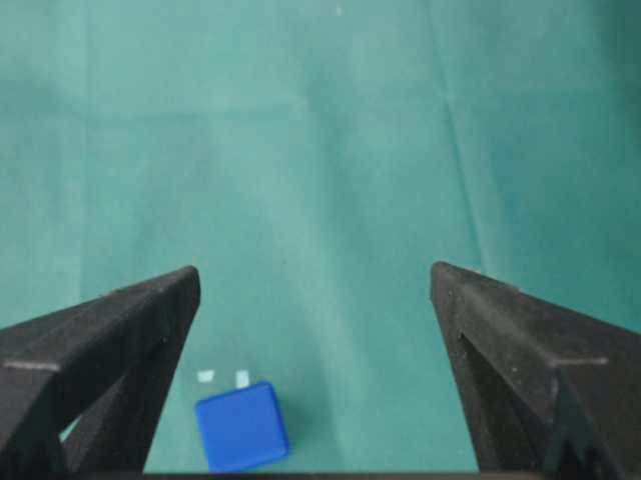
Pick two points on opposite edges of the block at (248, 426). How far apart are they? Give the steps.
Physical size: about 3.8 cm
Edges: (203, 440), (280, 418)
Apparent size = sqrt((280 - 203)^2 + (440 - 418)^2) = 80 px
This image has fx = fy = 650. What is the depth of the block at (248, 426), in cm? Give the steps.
Distance from the camera = focal length * physical size / apparent size = 650 * 3.8 / 80 = 30.9 cm
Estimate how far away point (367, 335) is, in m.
0.380
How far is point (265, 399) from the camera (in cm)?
31.5
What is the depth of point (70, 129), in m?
0.400
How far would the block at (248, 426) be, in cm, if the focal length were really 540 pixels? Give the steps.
Distance from the camera = focal length * physical size / apparent size = 540 * 3.8 / 80 = 25.6 cm
